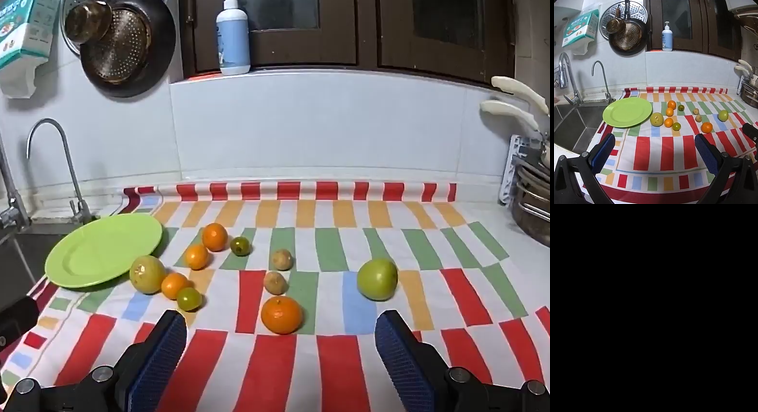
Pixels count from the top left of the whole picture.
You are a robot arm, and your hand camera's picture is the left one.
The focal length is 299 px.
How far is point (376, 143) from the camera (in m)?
0.54
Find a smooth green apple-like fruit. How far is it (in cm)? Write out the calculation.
Position in the image: (376, 279)
Edges: (377, 258), (377, 301)
Size in the image = 301 - 258 = 43 px
Real size ≈ 4.9 cm
Distance from the camera = focal length * real size / size in the image = 299 * 4.9 / 43 = 34.1 cm
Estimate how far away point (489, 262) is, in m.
0.37
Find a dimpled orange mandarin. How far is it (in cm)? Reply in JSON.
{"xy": [282, 314], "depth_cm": 29.0}
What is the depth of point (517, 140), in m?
0.46
